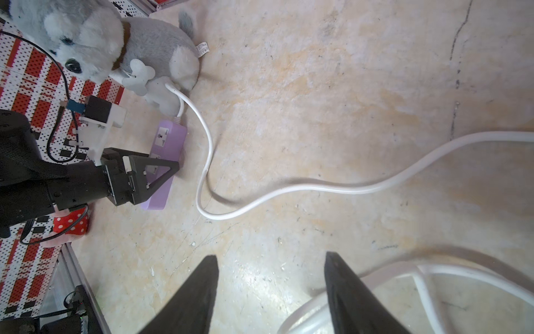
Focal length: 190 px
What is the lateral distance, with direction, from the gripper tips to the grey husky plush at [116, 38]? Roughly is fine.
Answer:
Left: 9 inches
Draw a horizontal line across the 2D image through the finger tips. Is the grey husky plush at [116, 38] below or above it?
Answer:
Above
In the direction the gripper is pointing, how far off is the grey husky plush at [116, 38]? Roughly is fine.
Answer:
10 inches
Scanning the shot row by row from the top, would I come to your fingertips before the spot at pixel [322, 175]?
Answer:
No
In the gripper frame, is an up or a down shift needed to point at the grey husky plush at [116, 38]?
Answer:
Up
